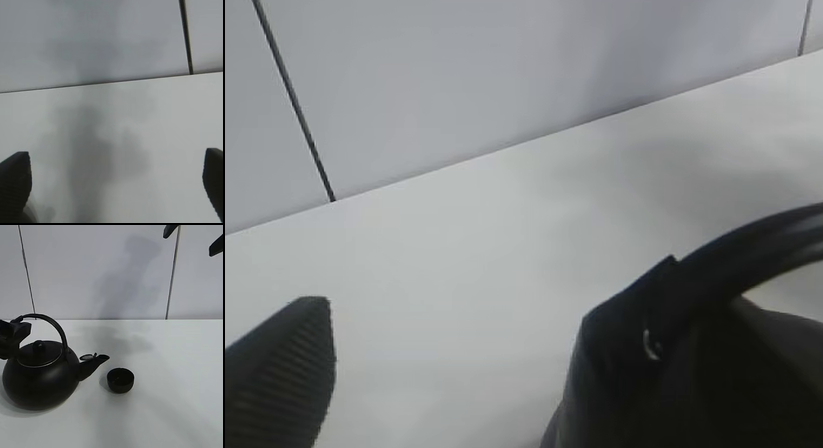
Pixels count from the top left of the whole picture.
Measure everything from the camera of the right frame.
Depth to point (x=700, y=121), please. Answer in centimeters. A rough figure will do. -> 51 cm
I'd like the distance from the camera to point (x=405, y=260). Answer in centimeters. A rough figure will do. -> 42 cm
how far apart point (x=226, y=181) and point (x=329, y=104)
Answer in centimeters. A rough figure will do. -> 8 cm
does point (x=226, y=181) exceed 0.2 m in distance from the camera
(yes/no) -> Yes
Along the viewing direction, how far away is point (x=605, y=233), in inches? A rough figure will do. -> 16 in
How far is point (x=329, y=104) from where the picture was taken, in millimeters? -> 433 mm
